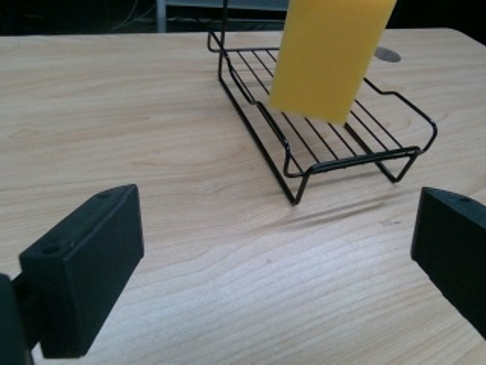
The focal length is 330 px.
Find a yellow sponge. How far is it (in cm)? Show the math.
Location: (334, 28)
Edge pixels: (282, 42), (367, 62)
Size in the image = sqrt((367 - 282)^2 + (62 - 42)^2) = 87 px
Physical size: about 6.5 cm
Depth = focal length * physical size / size in the image = 330 * 6.5 / 87 = 24.7 cm
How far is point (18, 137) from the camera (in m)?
0.27
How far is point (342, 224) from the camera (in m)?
0.26
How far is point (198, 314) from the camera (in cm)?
19.5
